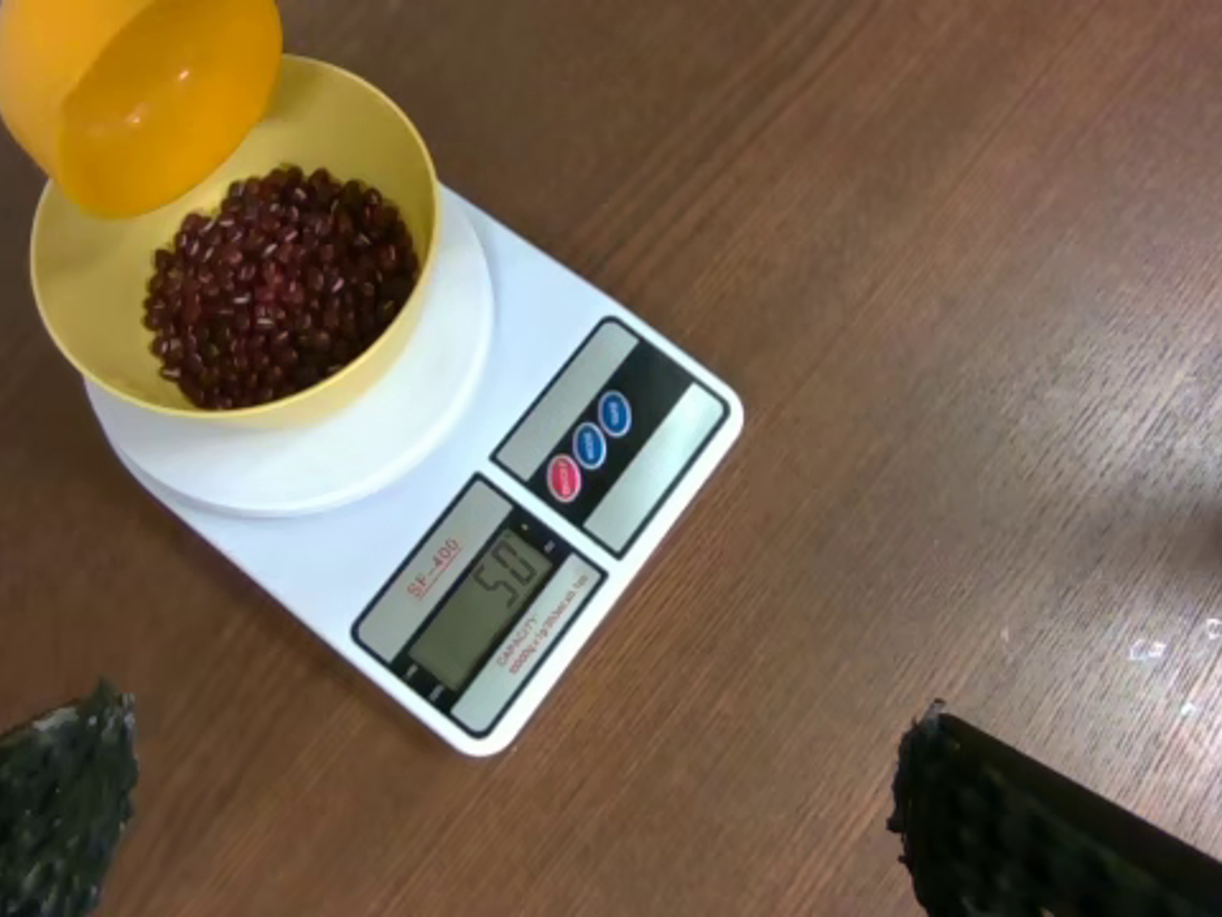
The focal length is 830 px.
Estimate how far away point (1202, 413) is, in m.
0.300
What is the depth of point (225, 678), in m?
0.285
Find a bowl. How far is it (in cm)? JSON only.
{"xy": [332, 126], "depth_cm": 26.6}
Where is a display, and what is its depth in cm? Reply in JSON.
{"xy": [495, 589], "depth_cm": 27.2}
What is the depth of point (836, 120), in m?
0.339
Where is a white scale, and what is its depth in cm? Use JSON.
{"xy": [444, 520], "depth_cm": 27.4}
